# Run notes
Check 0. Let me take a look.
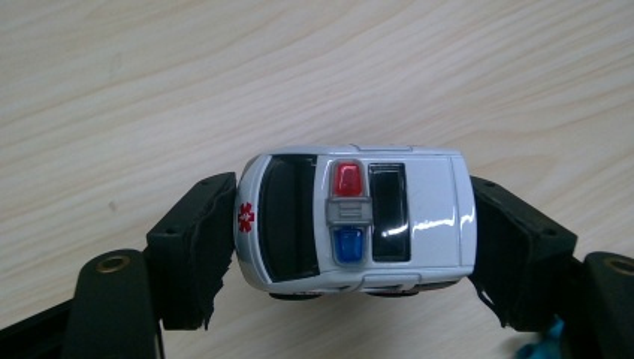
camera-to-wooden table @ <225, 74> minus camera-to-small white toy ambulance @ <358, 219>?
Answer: Roughly 11.1 centimetres.
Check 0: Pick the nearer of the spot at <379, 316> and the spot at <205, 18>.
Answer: It looks like the spot at <379, 316> is nearer.
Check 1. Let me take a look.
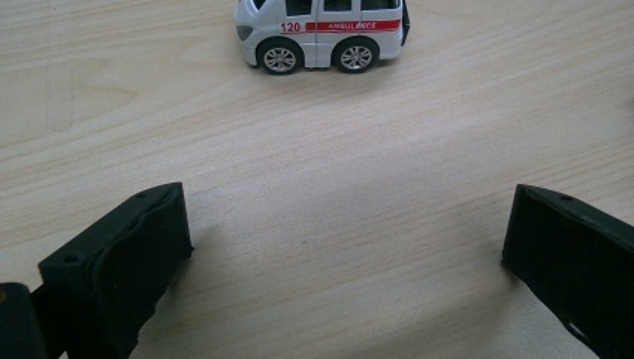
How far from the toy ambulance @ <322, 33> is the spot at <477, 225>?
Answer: 8.1 centimetres
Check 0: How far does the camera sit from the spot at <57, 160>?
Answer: 16.9 centimetres or so.
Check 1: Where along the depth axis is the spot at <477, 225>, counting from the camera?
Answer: Looks like 9.9 centimetres.
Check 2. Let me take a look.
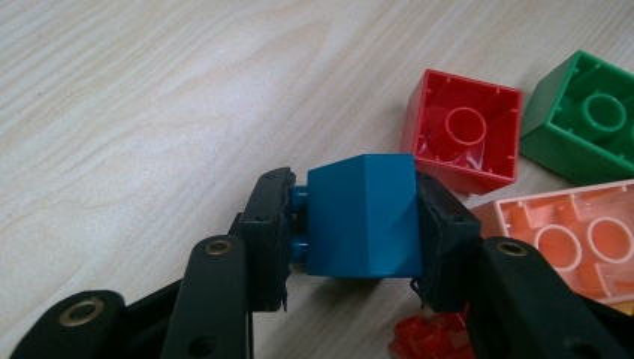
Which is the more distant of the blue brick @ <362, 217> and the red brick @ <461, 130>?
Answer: It's the red brick.
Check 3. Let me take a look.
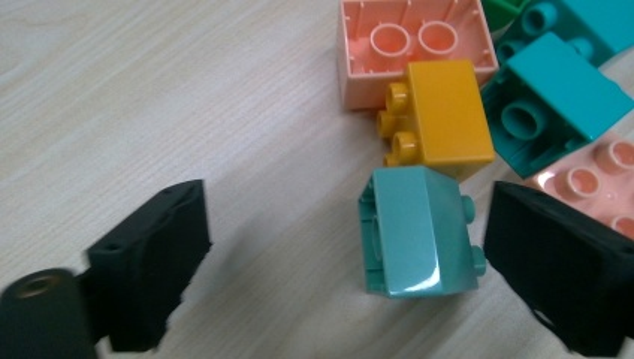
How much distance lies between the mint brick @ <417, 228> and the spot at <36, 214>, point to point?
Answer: roughly 12.8 centimetres
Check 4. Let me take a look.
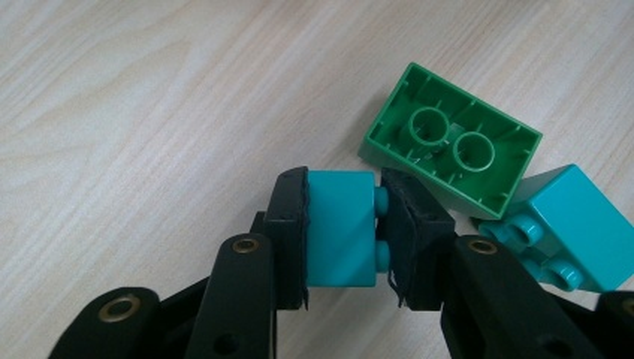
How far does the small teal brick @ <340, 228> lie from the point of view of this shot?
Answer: 8.6 centimetres or so.
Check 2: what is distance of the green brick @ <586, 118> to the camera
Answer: It's about 10.2 centimetres away.
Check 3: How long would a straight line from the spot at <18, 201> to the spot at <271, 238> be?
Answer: It's about 9.2 centimetres.
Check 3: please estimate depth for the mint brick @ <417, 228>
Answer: It's 8.1 centimetres away.
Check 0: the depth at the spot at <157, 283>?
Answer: Estimated at 6.6 centimetres.
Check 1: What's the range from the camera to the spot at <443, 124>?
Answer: Around 11.6 centimetres.
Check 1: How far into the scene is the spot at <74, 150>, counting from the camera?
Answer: Roughly 11.2 centimetres.
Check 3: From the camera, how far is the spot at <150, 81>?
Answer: 12.9 centimetres from the camera.
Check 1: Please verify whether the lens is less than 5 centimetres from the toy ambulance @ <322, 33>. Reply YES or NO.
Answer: NO
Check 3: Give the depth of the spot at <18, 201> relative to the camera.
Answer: That's 11.5 centimetres.
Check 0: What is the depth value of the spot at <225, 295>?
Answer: I'd estimate 14.8 centimetres.
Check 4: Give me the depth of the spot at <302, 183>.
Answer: About 8.8 centimetres.
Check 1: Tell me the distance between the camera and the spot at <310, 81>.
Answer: Roughly 12.5 centimetres from the viewpoint.
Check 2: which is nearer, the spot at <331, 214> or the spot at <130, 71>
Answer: The spot at <331, 214> is nearer the lens.
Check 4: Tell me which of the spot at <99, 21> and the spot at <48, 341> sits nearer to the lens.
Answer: The spot at <48, 341> sits closer.
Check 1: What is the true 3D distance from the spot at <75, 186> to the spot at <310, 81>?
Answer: roughly 8.9 centimetres
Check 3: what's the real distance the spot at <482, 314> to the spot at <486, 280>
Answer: About 1.1 centimetres.
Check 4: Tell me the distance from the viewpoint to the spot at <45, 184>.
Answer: I'd say 12.4 centimetres.
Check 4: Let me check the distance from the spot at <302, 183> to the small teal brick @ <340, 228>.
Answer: I get 1.6 centimetres.
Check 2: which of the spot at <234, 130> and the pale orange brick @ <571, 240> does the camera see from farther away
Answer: The spot at <234, 130> is further.
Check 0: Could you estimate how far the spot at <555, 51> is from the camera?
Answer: 17.5 centimetres from the camera.
